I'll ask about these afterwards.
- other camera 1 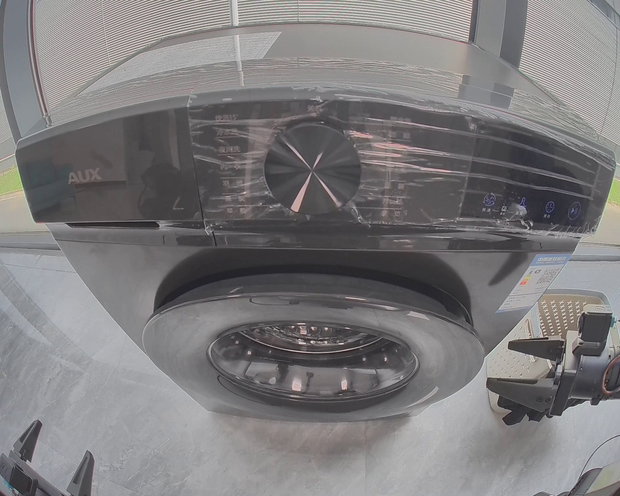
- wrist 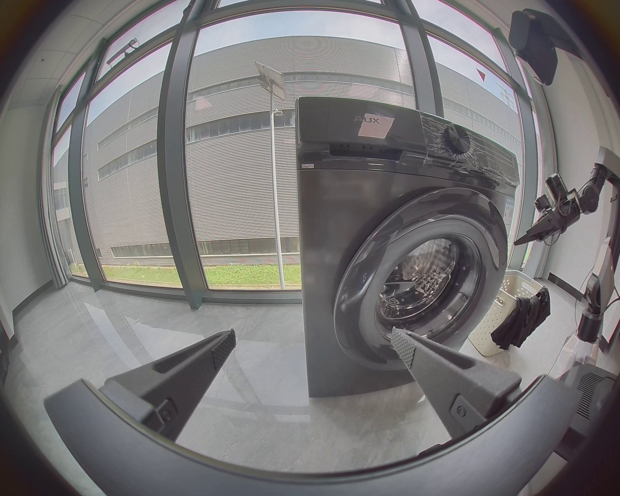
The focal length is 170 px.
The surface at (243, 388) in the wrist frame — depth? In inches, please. 20
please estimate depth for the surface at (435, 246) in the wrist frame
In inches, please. 13
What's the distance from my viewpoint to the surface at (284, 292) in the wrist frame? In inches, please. 42
